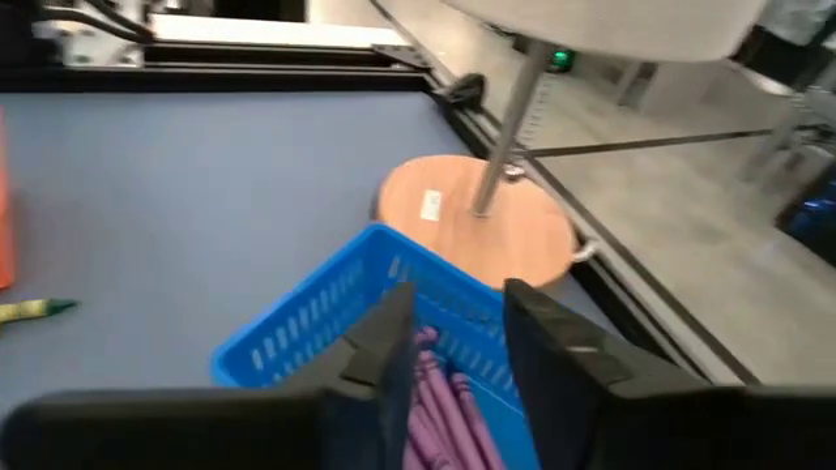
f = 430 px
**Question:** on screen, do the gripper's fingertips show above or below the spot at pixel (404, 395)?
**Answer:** In the picture, the gripper's fingertips are above the spot at pixel (404, 395).

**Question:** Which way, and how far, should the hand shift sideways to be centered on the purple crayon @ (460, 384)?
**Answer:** Around 1cm right.

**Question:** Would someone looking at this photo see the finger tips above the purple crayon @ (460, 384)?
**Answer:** Yes.

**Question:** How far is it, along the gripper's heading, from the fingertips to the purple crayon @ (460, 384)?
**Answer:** Approx. 8cm.

